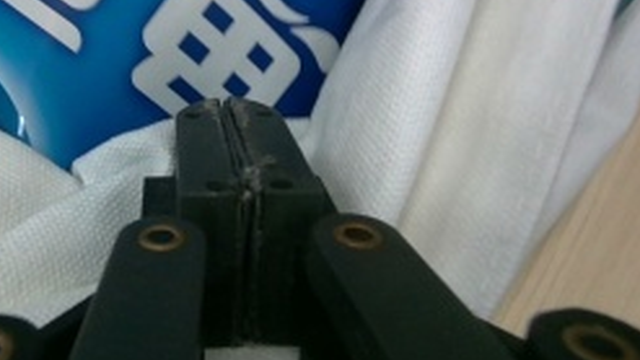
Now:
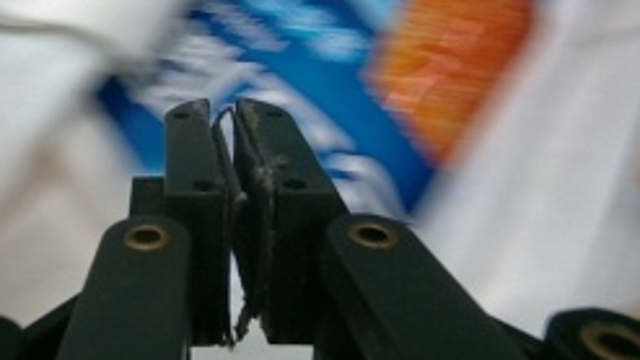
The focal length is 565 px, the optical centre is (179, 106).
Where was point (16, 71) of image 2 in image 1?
out of view
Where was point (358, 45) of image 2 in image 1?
out of view
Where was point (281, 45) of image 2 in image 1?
out of view
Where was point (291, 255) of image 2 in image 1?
on the gripper
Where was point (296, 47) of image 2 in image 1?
out of view
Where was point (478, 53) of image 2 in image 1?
out of view
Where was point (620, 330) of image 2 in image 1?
on the gripper
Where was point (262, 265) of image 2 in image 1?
on the gripper
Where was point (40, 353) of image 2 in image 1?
on the gripper
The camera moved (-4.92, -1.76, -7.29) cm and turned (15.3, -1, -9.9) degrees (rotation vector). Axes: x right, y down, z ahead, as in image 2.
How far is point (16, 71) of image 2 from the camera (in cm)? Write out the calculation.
Same point in image 1: out of view, so can't triangulate
Depth ≈ 18.9 cm
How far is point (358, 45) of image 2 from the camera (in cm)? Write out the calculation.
Same point in image 1: out of view, so can't triangulate
Depth ≈ 19.7 cm
